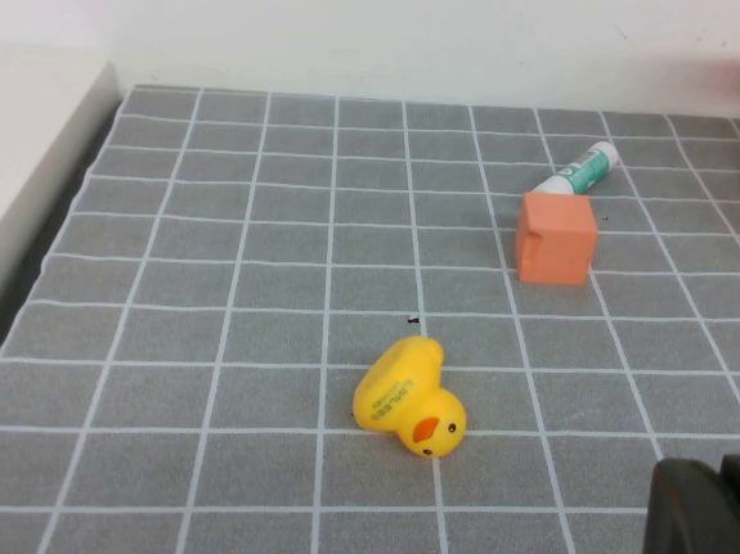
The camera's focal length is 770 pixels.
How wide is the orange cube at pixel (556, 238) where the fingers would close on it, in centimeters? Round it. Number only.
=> 4
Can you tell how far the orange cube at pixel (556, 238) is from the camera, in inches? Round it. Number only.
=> 16
